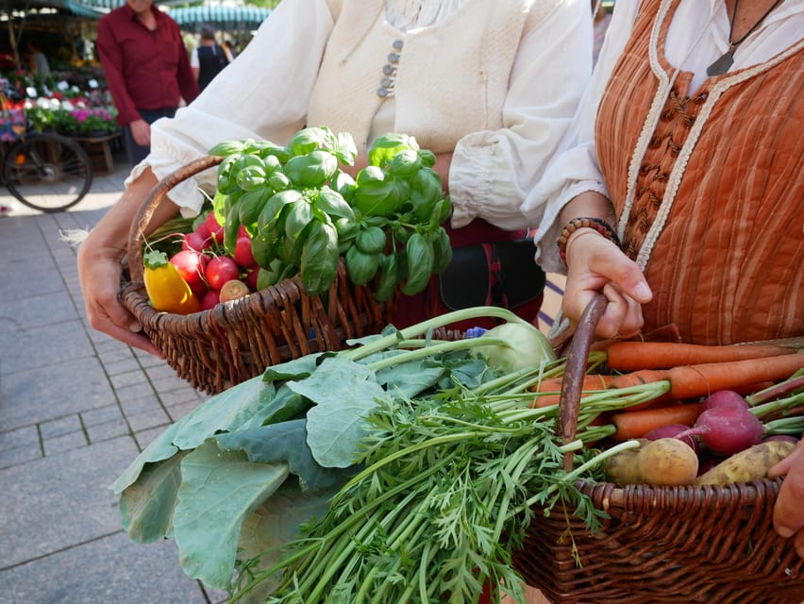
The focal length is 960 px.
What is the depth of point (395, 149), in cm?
117.2
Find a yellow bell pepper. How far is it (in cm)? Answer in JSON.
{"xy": [167, 286], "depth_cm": 118.1}
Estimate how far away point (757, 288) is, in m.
0.98
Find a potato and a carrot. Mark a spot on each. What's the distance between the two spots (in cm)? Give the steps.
Potato: at (748, 463), depth ≈ 86.3 cm
Carrot: at (681, 355), depth ≈ 101.9 cm
Gap across the image ≈ 9.0 cm
Depth gap = 101.9 - 86.3 = 15.6 cm
Straight-line distance = √(gap across the image² + depth gap²) = √(9.0² + 15.6²) = 18.0 cm
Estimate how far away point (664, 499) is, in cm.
80.8
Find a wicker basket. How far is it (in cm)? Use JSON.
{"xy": [245, 318], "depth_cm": 108.7}
